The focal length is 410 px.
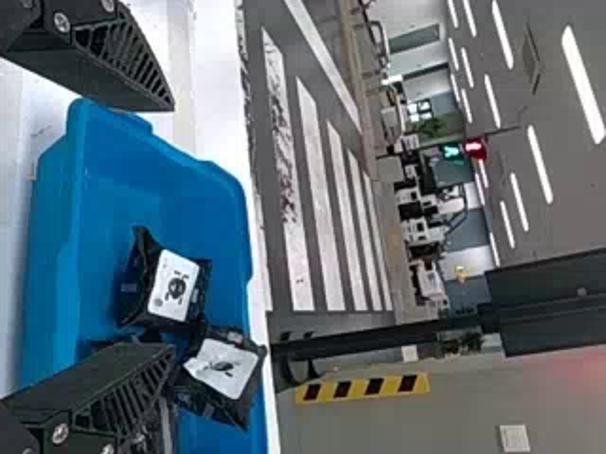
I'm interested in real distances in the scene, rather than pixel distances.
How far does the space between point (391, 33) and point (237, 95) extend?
8.746 m

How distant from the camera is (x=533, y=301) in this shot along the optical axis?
4.854 feet

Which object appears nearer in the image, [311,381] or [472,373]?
[472,373]

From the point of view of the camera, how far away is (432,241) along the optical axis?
9976 millimetres

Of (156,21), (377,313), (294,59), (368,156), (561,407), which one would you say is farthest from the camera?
(368,156)

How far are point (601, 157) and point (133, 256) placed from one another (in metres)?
4.887

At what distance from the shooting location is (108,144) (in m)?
0.354

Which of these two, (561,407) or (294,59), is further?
(294,59)

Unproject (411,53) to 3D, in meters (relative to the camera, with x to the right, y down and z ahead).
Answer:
(2.270, -3.620, 8.420)

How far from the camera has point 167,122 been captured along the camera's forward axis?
1.702 ft

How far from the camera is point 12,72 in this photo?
0.336 metres

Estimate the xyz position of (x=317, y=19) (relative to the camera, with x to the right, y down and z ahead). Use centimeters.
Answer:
(19.0, -275.1, 540.8)

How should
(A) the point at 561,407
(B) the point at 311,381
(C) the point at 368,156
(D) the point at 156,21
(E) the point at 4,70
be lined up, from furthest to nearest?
(C) the point at 368,156 > (B) the point at 311,381 > (A) the point at 561,407 > (D) the point at 156,21 > (E) the point at 4,70

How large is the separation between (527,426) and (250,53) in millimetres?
2871

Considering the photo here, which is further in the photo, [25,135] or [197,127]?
[197,127]

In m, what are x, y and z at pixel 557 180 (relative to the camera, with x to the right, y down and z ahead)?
(3.502, -0.641, 5.447)

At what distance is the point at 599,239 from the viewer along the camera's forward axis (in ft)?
14.654

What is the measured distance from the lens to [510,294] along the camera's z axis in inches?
60.43

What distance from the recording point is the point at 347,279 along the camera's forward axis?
4.191 metres

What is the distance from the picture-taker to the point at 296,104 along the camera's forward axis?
371.9cm

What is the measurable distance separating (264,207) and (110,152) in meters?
2.272

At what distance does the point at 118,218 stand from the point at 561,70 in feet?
17.823

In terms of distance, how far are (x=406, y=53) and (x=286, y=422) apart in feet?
26.454
